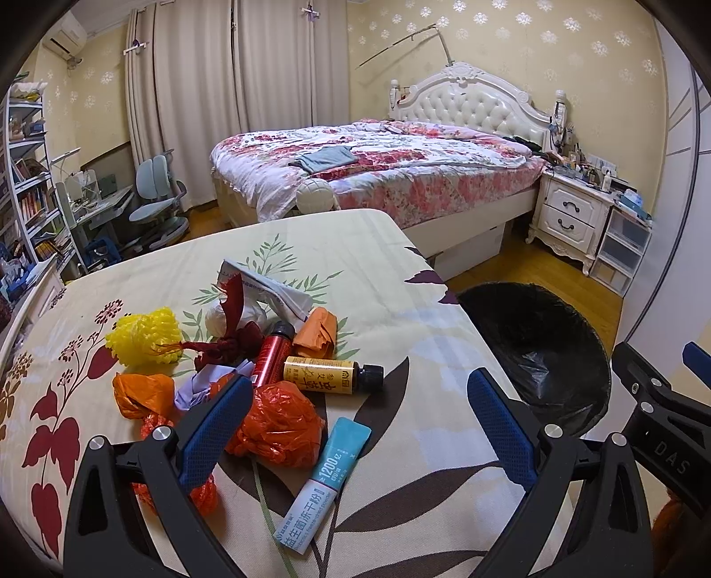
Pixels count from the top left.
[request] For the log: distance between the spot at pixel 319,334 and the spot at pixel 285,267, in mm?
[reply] Around 137 mm
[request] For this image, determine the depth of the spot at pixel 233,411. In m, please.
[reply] Around 0.092 m
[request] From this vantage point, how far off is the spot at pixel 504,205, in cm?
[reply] Around 124.9 cm
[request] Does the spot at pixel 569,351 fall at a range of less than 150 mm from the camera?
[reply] No
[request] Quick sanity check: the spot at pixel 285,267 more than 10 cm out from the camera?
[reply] Yes
